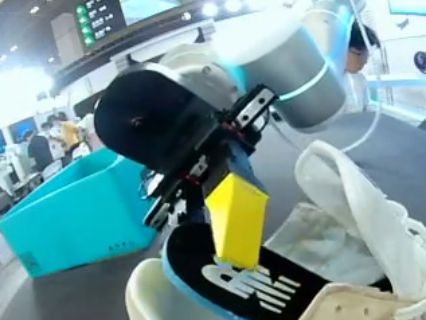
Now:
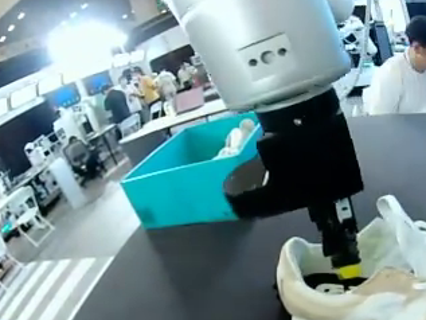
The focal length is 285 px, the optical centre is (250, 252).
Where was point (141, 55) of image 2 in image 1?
[65, 100]
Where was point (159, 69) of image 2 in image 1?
[82, 113]
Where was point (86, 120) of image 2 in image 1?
[12, 170]
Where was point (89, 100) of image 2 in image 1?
[14, 148]
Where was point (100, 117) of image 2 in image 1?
[25, 166]
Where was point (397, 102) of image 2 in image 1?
hidden
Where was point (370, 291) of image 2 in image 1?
out of view
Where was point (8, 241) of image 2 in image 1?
out of view
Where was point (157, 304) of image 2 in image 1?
out of view
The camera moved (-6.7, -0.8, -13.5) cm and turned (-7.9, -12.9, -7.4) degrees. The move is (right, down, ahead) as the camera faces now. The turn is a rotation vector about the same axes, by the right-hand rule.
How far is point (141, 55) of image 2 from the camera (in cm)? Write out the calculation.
In image 1: (65, 100)
Lens distortion: too large to triangulate
Estimated depth ~ 549.7 cm
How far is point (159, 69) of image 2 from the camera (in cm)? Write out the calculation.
In image 1: (82, 113)
Lens distortion: too large to triangulate
Estimated depth ~ 566.0 cm
